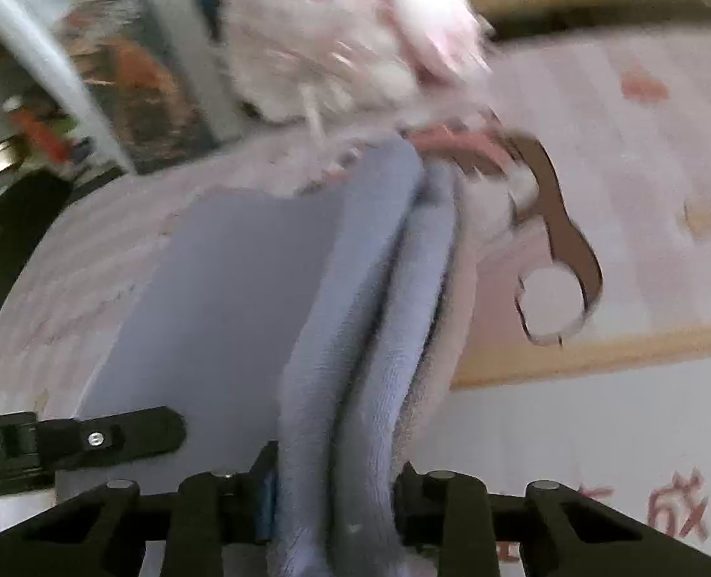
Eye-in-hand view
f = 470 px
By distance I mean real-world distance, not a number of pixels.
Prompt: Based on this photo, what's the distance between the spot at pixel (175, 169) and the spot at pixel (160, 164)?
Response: 27 mm

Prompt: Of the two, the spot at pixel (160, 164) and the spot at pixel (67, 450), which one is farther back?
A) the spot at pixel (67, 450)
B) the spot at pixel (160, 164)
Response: B

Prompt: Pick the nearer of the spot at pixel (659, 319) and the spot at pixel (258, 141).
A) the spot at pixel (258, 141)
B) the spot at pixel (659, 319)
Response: B

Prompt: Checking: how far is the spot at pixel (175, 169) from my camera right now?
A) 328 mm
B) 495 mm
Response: B

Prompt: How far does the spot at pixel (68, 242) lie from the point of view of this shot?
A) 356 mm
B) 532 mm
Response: B

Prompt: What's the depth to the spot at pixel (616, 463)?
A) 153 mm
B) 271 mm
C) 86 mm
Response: A

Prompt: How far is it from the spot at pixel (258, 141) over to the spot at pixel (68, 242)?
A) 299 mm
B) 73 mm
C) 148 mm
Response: A

